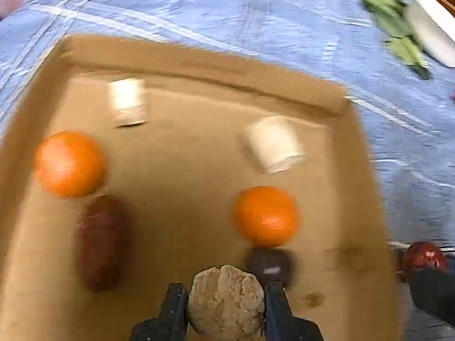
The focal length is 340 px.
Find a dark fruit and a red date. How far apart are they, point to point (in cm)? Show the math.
Dark fruit: at (271, 266), depth ≈ 16.4 cm
Red date: at (104, 244), depth ≈ 14.1 cm
Gap across the image ≈ 7.7 cm
Depth gap = 16.4 − 14.1 = 2.3 cm
Straight-line distance = √(gap across the image² + depth gap²) = √(7.7² + 2.3²) = 8.0 cm
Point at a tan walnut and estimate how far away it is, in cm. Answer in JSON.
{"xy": [225, 313], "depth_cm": 10.5}
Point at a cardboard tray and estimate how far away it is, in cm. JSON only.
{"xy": [370, 186], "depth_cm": 19.6}
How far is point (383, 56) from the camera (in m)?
0.33
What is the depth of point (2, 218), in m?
0.14
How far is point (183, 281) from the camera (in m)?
0.17
